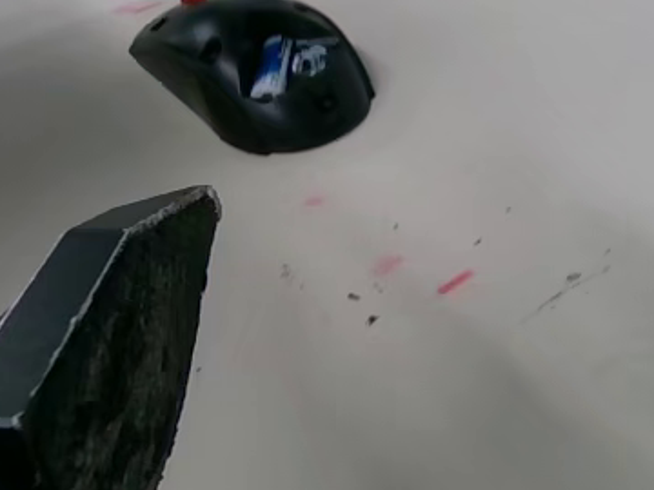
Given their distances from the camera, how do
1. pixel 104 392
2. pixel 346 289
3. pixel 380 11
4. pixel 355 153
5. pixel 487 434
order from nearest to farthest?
pixel 104 392 < pixel 487 434 < pixel 346 289 < pixel 355 153 < pixel 380 11

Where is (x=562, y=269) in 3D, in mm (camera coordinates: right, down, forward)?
(63, 6, 187)

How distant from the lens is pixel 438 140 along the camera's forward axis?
236mm

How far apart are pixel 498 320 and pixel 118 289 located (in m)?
0.124

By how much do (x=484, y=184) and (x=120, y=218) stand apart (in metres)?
0.153

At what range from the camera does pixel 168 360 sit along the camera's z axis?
0.279 ft

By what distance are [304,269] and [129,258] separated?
12.7 cm

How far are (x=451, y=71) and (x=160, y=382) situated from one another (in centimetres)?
21.1

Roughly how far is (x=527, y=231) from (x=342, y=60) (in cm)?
9.5

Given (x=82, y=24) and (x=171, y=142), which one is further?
(x=82, y=24)

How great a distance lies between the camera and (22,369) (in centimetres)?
6.2

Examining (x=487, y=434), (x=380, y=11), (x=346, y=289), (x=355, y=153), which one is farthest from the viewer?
(x=380, y=11)

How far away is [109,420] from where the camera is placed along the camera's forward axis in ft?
0.232

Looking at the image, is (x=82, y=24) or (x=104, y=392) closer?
(x=104, y=392)

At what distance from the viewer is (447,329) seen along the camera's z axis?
0.585ft

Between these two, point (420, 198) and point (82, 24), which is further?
point (82, 24)

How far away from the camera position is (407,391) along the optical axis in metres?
0.167

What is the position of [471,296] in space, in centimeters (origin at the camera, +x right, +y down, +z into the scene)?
(3.8, 1.3, 18.5)

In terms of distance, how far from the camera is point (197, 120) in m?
0.264

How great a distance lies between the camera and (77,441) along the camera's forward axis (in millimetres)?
65

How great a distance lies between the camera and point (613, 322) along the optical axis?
0.563 feet

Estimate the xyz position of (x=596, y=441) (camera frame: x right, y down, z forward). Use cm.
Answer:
(5.7, 4.1, 15.0)
